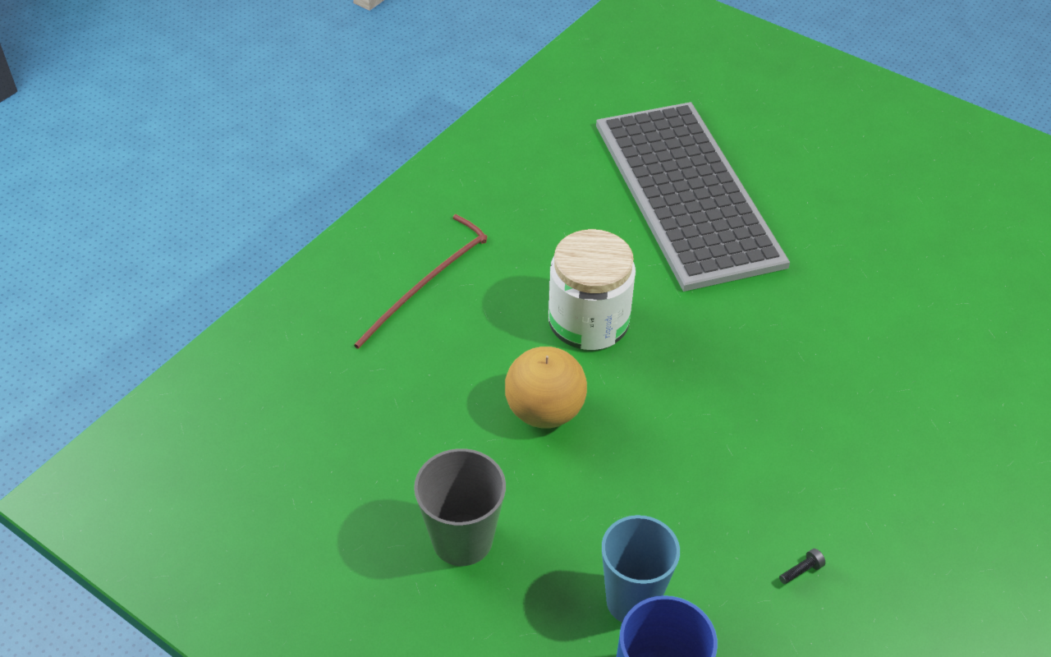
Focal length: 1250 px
Query: How far back from the lens is the keyboard located at (690, 197)? Tell me briefly.
Result: 1.49 m from the camera.
Query: Is the spot at (667, 162) further back in the scene than the spot at (229, 599)? Yes or no?
Result: Yes.
Query: Distance of the spot at (702, 262) relative to the spot at (667, 162)? Tell me briefly.
Result: Roughly 0.17 m in a straight line.
